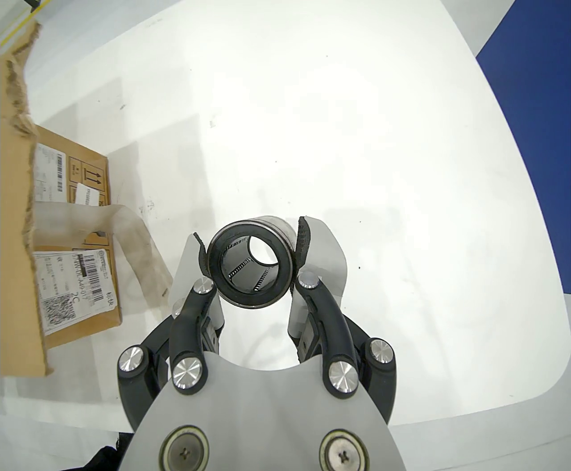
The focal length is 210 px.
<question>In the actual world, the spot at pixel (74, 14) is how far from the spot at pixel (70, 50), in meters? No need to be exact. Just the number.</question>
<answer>0.43</answer>
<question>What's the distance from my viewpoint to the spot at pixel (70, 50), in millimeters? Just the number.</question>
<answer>1400</answer>
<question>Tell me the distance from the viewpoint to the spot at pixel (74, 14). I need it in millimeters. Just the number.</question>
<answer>1463</answer>
